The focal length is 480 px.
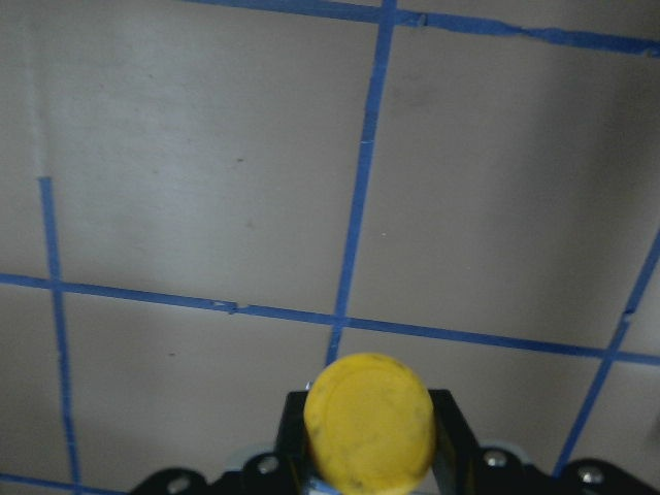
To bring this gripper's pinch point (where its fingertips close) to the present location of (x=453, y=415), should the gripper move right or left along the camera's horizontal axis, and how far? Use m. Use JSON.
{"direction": "right", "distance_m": 0.023}

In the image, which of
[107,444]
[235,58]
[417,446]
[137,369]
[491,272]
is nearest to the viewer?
[417,446]

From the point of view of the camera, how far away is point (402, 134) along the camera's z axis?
13.84 inches

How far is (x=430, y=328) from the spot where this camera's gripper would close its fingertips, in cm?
26.4

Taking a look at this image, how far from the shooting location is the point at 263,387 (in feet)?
1.47

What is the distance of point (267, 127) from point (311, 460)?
27.0 cm

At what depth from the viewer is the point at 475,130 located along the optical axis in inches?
13.68

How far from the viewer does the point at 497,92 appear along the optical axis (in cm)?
33.7

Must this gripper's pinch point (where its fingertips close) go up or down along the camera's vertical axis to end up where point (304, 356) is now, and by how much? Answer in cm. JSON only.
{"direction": "down", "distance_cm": 4.0}

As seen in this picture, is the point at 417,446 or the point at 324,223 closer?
the point at 417,446

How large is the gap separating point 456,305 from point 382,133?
0.16m

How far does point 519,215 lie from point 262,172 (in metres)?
0.20

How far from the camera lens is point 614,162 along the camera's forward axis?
35.1 cm

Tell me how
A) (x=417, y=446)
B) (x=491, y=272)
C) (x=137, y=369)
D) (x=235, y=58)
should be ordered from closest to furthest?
(x=417, y=446)
(x=235, y=58)
(x=491, y=272)
(x=137, y=369)

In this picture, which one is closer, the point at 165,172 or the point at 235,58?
the point at 235,58

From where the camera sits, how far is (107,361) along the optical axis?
443 mm

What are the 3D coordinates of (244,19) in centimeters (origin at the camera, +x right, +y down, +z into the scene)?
(-5.9, -15.6, 32.7)

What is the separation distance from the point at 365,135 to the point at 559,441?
1.130ft

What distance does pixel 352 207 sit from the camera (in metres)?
0.38

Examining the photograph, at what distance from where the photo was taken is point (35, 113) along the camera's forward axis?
0.36m

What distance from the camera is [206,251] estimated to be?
395mm

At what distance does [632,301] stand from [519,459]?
0.35m

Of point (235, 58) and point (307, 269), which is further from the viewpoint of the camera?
point (307, 269)

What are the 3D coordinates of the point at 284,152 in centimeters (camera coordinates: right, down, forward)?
(-3.6, -7.2, 36.1)

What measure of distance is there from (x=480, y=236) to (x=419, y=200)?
0.189ft

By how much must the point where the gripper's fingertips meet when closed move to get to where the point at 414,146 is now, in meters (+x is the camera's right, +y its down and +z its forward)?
(0.049, -0.132, 0.194)

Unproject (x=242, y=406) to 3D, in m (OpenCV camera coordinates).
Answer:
(-0.085, 0.152, 0.456)
